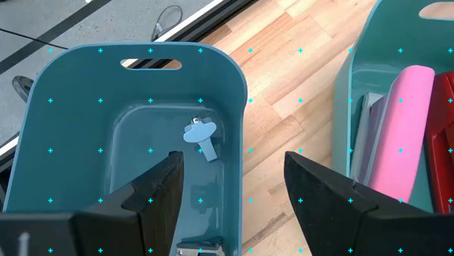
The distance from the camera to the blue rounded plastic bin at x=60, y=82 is 22.6 cm.
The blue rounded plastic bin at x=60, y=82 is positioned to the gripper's left.
